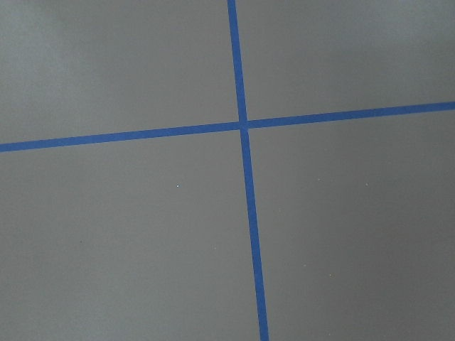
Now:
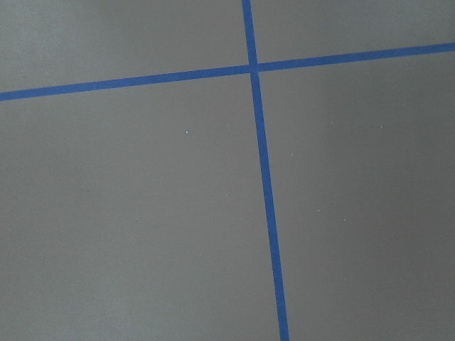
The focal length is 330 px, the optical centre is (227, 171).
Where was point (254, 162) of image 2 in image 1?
[242, 216]
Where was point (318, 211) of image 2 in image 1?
[305, 266]
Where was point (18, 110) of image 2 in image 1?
[17, 161]
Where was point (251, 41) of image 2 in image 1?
[241, 99]
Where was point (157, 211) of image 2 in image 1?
[147, 262]
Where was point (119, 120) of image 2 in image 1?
[113, 173]
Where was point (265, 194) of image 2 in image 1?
[253, 248]
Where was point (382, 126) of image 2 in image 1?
[368, 184]
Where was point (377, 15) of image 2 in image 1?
[364, 76]
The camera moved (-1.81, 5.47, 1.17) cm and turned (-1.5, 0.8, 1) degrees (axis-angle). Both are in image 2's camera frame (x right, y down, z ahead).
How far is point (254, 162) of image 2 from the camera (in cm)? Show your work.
Match in image 1: (242, 216)
Lens distortion: small
With the camera's turn undone = (242, 216) rotated by (1.5, -0.8, -1) degrees = (238, 207)
Shift in y = 207 - 162 = 45 px
Pixels from centre = 207 - 171 = 36 px
Depth = (focal length * move down - pixels from centre * move ahead) / shift = (330 * 5.47 - 36 * 1.17) / 45 = (1805.1 - 42.12) / 45 = 1762.98 / 45 = 39.2 cm
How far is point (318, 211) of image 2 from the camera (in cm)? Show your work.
Match in image 1: (305, 266)
Lens distortion: small
With the camera's turn undone = (305, 266) rotated by (1.5, -0.8, -1) degrees = (301, 255)
Shift in y = 255 - 211 = 44 px
Pixels from centre = 255 - 171 = 84 px
Depth = (focal length * move down - pixels from centre * move ahead) / shift = (330 * 5.47 - 84 * 1.17) / 44 = (1805.1 - 98.28) / 44 = 1706.82 / 44 = 38.8 cm
